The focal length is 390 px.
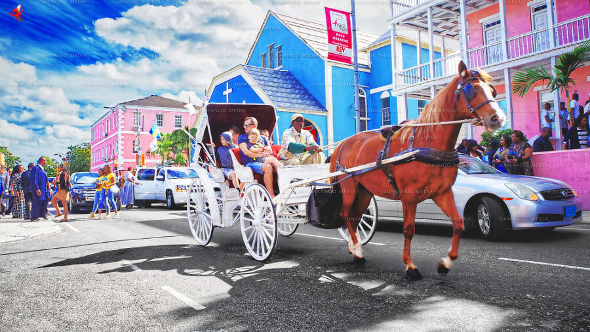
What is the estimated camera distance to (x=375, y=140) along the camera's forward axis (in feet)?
16.4

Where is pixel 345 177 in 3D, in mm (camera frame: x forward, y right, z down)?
(5254, 683, 156)

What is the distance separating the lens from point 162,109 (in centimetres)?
5175

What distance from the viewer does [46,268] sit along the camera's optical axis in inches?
219

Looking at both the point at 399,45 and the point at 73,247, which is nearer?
the point at 73,247

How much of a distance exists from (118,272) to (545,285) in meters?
5.04

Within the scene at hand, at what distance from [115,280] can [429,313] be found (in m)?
3.65

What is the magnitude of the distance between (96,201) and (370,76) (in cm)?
1742

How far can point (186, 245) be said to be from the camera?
716 cm

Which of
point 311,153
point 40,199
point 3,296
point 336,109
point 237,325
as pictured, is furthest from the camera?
point 336,109

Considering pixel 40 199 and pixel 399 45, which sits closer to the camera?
pixel 40 199

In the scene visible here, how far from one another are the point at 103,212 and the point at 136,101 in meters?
40.6

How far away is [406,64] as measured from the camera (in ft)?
77.6

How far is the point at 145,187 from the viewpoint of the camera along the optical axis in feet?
61.8

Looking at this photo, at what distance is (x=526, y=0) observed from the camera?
644 inches

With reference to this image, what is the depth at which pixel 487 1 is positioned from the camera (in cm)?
1677

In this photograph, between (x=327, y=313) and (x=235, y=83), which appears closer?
(x=327, y=313)

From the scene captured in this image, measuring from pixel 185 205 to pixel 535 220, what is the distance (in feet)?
47.3

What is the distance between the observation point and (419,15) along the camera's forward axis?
18.0m

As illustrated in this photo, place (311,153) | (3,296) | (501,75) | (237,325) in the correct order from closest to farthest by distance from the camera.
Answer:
1. (237,325)
2. (3,296)
3. (311,153)
4. (501,75)

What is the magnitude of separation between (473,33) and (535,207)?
14826 millimetres

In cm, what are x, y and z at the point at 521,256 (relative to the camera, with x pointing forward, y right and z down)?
(531, 312, 124)

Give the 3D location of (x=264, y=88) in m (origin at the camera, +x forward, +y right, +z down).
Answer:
(21.61, -1.71, -4.31)
